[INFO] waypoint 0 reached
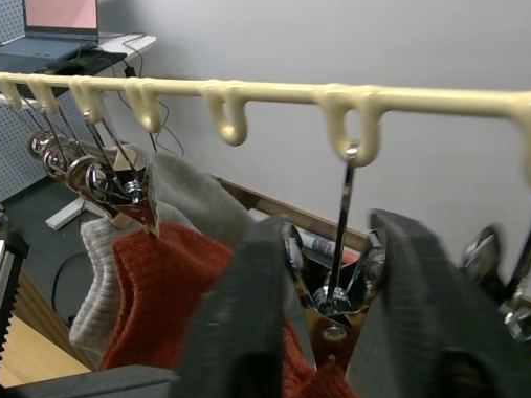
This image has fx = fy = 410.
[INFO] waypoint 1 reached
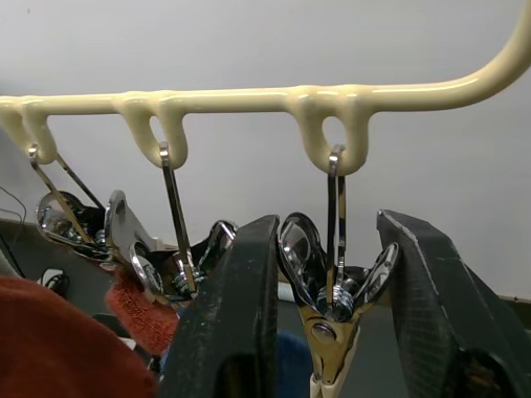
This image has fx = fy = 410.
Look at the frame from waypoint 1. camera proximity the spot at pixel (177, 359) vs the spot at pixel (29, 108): The spot at pixel (177, 359).
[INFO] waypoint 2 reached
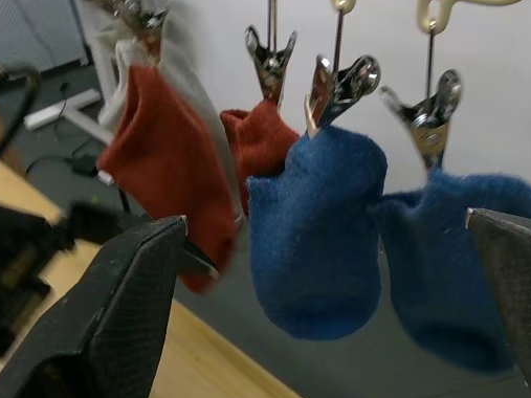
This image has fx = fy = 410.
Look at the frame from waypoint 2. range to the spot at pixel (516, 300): 8.4 centimeters.
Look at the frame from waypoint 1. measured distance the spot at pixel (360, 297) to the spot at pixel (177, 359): 5.3 centimeters.
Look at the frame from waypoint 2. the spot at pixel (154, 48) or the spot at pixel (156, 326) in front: The spot at pixel (156, 326).
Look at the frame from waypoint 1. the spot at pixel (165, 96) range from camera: 11.5 centimeters.
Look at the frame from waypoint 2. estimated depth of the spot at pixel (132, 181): 30.8 centimeters.
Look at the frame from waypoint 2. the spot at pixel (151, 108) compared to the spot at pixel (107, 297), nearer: The spot at pixel (107, 297).
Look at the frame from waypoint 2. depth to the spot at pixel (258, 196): 24.5 centimeters.
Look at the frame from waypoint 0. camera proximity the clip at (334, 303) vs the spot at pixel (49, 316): The clip at (334, 303).
